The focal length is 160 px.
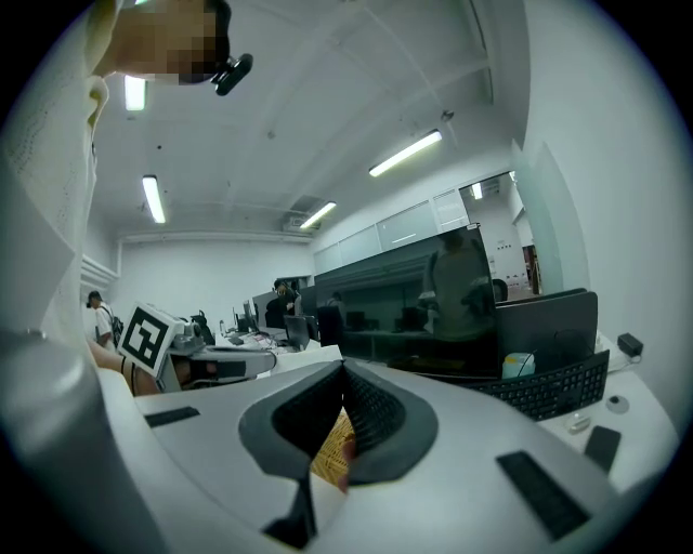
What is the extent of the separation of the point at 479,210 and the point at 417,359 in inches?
118.66

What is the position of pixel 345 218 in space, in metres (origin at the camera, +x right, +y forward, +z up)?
(0.014, 3.821, 1.511)

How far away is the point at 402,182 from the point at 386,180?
1.224 ft

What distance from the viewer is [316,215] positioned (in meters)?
3.33

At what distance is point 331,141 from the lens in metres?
2.29

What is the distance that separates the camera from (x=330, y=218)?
4.16 metres

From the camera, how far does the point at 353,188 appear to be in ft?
11.57

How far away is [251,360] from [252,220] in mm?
4617

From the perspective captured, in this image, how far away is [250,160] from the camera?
219.6cm

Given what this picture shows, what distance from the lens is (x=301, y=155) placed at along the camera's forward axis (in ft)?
8.02

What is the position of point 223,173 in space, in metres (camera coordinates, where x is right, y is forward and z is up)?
(-2.141, 2.179, 1.878)

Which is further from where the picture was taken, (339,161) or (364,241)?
(364,241)

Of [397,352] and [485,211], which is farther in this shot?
[485,211]

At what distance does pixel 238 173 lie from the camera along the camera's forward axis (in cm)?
223.1

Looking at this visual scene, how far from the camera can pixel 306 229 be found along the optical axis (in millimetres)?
4619

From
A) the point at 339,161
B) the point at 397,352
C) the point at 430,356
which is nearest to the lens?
the point at 430,356

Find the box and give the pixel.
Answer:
(335, 450)

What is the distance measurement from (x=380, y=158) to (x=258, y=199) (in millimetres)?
2821
